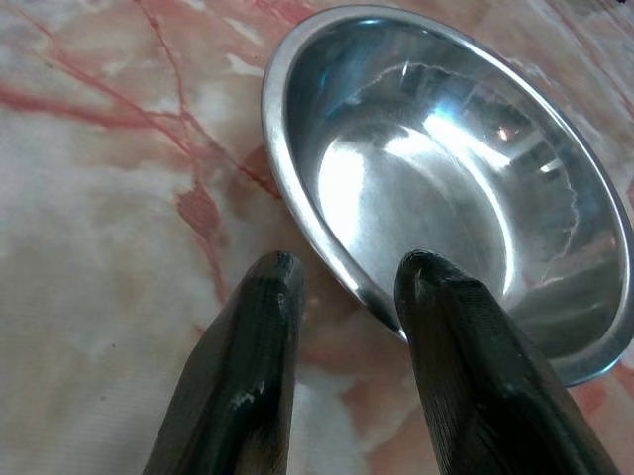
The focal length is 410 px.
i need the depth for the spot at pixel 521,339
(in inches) About 2.5 in from the camera.
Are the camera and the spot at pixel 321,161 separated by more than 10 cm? yes
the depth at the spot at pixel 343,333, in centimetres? Estimated at 15.2 cm.
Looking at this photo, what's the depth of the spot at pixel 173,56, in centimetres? Close to 19.1 cm.
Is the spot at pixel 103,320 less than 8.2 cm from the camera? no
